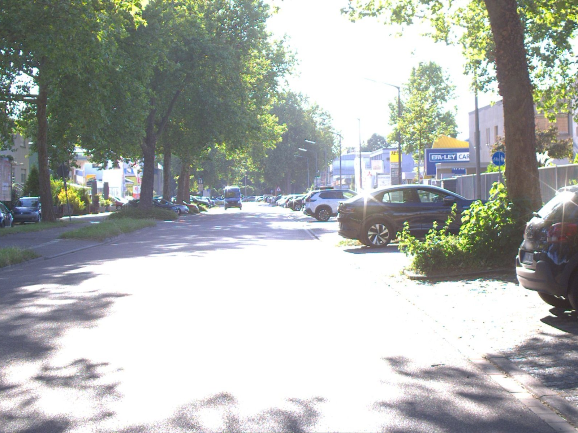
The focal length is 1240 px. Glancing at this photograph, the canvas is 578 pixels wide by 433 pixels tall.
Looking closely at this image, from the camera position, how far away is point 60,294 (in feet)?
59.8

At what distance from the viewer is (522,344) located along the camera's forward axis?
39.1 feet

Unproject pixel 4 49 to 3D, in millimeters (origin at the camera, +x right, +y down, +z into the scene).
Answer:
(-11192, -6525, 48609)

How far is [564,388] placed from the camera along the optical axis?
926 cm

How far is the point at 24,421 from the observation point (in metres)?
7.84

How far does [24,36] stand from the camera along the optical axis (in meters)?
43.1

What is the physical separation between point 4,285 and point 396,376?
39.3ft

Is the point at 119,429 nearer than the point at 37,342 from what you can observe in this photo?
Yes

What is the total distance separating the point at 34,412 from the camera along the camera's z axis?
26.6ft

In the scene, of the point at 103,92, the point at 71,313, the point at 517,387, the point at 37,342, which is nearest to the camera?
the point at 517,387

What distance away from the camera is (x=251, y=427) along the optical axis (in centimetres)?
772

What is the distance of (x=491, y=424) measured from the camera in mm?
7953

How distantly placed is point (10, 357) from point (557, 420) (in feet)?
16.8

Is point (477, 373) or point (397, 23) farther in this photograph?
point (397, 23)

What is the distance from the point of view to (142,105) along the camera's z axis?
63.6m

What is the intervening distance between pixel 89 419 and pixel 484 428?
2518mm

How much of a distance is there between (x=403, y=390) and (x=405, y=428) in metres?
1.39

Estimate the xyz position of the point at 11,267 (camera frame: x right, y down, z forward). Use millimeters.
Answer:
(-5859, 1075, 26023)

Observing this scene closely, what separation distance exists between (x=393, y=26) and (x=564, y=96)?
96.7 ft

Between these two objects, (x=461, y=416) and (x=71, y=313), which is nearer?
(x=461, y=416)

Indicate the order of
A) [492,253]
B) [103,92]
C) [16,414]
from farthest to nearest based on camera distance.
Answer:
1. [103,92]
2. [492,253]
3. [16,414]

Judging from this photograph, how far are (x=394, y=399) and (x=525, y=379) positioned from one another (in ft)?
4.95

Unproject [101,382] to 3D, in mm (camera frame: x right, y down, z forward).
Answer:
(-1432, 1261, 9452)
